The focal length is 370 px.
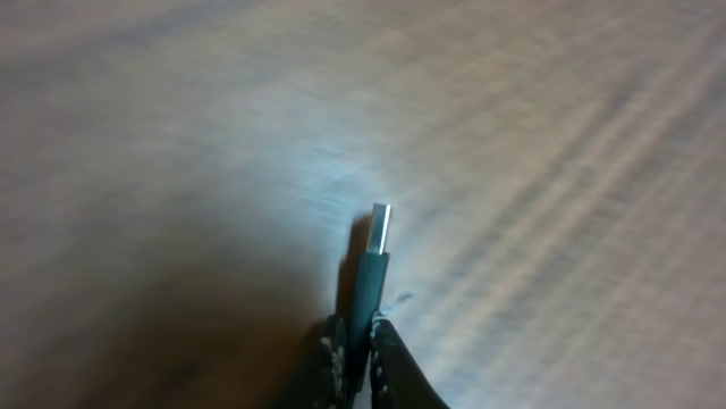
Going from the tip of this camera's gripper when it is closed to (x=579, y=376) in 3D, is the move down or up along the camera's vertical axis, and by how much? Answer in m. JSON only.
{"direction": "down", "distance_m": 0.022}

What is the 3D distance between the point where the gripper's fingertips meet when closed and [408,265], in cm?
2.8

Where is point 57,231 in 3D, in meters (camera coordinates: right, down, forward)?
(-0.080, 0.007, 0.095)

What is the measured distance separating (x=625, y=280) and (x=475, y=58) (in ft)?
0.314

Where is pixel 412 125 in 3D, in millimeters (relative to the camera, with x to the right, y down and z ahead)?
(16, -27, 123)

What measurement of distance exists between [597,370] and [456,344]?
0.168ft

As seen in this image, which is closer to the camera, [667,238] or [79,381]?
[79,381]

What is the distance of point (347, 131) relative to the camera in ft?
0.385

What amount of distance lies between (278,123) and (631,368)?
0.142 meters

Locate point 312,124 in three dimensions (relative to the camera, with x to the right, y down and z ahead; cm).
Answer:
(-1.6, -2.5, 11.5)

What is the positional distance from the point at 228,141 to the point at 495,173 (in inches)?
3.43

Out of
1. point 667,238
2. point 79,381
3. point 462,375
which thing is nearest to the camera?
point 79,381

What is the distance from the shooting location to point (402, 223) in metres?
0.116

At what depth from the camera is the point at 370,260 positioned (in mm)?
99

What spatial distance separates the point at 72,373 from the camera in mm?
90

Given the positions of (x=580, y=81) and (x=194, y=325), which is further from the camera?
(x=580, y=81)

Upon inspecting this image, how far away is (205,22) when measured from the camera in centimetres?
11.4

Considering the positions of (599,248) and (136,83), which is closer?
(136,83)

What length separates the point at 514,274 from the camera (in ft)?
0.396

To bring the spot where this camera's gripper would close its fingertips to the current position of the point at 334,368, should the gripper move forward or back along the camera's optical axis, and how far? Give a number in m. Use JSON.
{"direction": "back", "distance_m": 0.027}

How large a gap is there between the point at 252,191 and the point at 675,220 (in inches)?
6.13

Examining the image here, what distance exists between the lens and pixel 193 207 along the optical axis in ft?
0.338

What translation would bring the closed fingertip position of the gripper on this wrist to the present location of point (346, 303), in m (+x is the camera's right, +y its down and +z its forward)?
(-0.004, -0.005, 0.012)

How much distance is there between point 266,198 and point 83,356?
60mm

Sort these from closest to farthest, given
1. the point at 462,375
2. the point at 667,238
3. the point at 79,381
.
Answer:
the point at 79,381 < the point at 462,375 < the point at 667,238

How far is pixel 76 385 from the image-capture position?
0.089m

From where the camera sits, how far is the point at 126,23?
0.355ft
